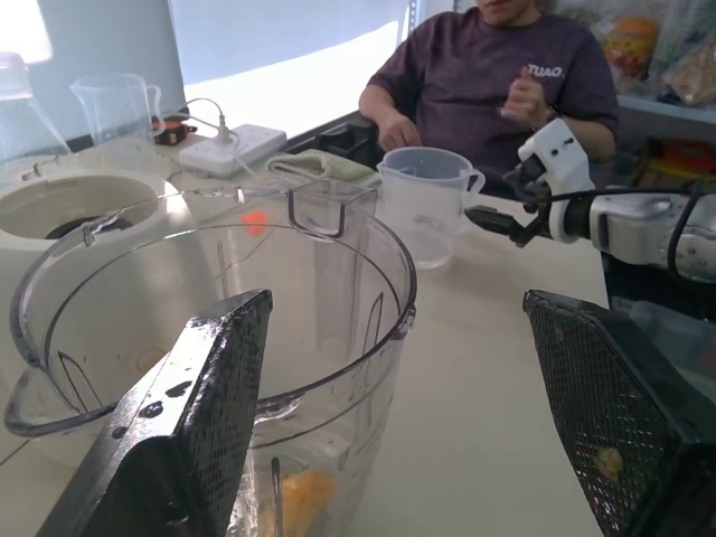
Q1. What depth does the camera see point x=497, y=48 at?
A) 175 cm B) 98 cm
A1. B) 98 cm

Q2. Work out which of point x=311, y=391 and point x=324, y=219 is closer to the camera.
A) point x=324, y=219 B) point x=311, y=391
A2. B) point x=311, y=391

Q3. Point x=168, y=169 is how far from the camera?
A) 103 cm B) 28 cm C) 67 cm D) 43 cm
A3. C) 67 cm

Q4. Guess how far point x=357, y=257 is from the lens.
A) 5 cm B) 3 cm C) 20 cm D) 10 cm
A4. C) 20 cm

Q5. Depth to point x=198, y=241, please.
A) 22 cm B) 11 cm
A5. A) 22 cm

